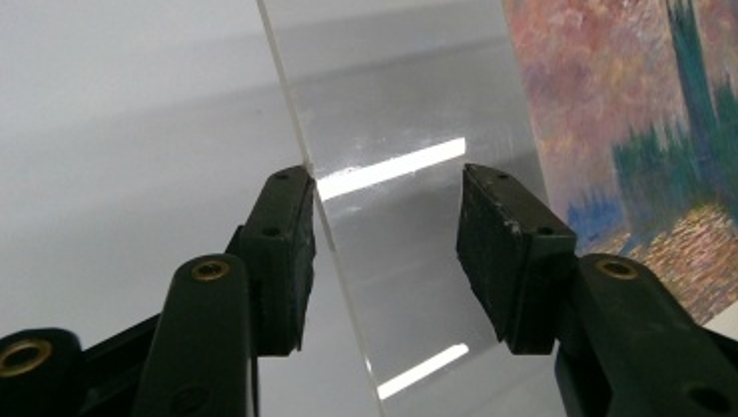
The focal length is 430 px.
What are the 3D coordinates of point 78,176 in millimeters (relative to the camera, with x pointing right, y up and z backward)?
(-127, 14, -186)

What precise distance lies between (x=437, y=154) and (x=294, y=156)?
8.0 centimetres

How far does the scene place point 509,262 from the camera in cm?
8.3

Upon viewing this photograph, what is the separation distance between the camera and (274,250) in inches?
3.05

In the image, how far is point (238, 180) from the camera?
0.685 ft

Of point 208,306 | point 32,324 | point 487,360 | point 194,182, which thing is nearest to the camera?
point 208,306

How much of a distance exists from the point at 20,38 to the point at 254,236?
0.202 m

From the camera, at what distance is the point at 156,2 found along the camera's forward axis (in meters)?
0.223

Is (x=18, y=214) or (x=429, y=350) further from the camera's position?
(x=429, y=350)

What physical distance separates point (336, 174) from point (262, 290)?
0.149 meters

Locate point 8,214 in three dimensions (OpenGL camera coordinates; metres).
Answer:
(-0.148, -0.002, -0.173)

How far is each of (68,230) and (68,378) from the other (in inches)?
6.00

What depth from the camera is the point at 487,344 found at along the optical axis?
225mm

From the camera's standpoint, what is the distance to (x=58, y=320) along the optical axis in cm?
16.8

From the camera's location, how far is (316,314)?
20.2cm

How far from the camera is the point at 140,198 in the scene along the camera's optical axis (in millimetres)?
191

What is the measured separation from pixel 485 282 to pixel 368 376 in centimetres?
12.5

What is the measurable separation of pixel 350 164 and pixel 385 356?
98 millimetres

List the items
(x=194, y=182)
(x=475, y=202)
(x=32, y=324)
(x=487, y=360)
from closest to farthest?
(x=475, y=202) < (x=32, y=324) < (x=194, y=182) < (x=487, y=360)

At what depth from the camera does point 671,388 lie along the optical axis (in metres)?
0.051

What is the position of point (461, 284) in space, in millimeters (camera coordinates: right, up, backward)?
(49, -40, -231)

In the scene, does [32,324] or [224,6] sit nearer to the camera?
[32,324]

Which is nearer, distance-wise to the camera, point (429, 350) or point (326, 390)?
point (326, 390)
